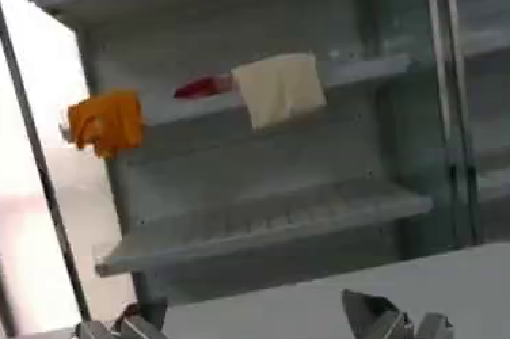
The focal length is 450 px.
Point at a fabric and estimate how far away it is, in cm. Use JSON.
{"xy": [278, 84], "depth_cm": 110.6}
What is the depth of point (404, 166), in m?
1.333
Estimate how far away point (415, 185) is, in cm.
126.5
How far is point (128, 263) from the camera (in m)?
1.187
